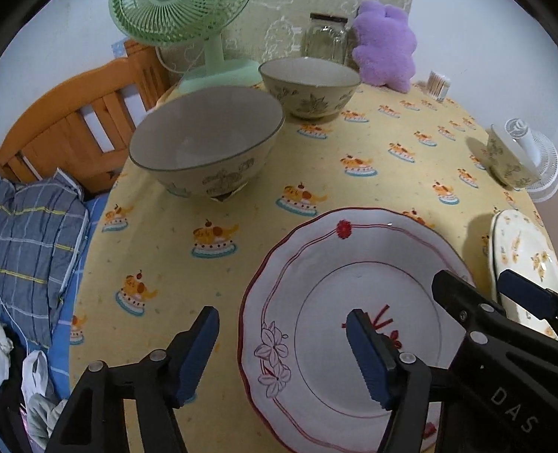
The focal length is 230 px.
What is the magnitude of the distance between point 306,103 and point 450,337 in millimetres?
261

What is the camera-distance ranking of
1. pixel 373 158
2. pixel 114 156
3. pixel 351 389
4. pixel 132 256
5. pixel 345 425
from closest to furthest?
pixel 345 425 < pixel 351 389 < pixel 132 256 < pixel 373 158 < pixel 114 156

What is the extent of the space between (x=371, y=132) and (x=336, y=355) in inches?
10.69

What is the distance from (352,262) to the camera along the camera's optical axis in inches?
6.25

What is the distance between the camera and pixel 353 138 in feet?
0.858

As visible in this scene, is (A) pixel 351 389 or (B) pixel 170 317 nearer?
(A) pixel 351 389

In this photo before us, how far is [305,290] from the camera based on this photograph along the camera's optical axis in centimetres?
14.7

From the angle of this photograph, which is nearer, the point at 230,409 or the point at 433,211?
the point at 230,409

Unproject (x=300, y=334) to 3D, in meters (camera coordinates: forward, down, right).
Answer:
(0.135, 0.069, 0.014)

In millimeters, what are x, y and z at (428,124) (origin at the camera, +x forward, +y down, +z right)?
(311, -187, 258)

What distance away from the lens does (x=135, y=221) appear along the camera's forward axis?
0.191 m

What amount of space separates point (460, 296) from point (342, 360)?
0.278 feet

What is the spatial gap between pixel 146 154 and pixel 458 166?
0.382m

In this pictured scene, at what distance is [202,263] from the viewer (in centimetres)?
17.0

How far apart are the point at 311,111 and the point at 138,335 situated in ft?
0.911

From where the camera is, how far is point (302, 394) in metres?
0.108

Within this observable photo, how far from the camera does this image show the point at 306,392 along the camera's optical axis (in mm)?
111

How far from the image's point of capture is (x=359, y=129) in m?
0.275

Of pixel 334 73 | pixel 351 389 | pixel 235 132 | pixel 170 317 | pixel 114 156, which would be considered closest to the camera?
pixel 351 389

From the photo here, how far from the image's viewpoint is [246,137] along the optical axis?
0.200m

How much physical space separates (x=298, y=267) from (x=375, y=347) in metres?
0.076

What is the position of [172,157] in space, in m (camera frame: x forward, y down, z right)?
(0.185, -0.064, -0.095)

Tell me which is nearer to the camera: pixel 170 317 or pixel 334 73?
pixel 170 317
